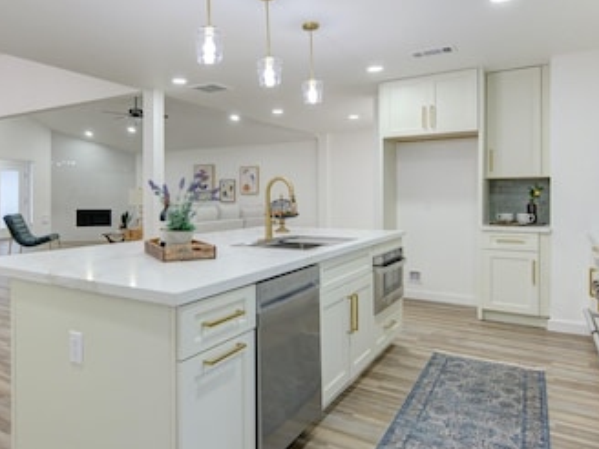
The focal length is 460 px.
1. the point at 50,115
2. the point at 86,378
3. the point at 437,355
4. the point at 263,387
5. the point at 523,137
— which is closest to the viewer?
the point at 86,378

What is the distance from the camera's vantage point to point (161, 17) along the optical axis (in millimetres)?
3041

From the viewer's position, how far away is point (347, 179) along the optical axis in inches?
374

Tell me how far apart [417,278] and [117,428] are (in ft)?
14.9

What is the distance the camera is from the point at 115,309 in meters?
1.54

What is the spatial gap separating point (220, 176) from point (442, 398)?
30.2 feet

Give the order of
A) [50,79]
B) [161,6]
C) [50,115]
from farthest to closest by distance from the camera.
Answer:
[50,115] → [50,79] → [161,6]

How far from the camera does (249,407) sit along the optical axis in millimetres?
1883

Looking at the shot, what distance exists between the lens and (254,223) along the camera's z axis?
366 inches

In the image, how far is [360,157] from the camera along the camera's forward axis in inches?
367

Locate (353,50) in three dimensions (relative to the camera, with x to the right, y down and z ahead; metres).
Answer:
(0.43, -1.52, 4.01)

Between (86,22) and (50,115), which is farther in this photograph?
(50,115)

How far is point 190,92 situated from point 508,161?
3.56m

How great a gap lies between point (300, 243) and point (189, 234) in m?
1.13

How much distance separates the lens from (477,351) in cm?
393

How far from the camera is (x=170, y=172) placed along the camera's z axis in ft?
40.6

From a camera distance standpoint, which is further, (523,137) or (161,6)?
(523,137)

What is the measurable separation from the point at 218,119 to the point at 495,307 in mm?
5876

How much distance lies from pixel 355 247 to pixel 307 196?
7.37 m

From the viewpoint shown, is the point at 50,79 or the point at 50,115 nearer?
the point at 50,79

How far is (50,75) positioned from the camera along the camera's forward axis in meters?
5.83

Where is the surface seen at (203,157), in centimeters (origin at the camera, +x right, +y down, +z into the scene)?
(-258, -177, 1168)

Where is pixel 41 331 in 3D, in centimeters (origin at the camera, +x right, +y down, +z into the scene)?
(-104, 43, 172)
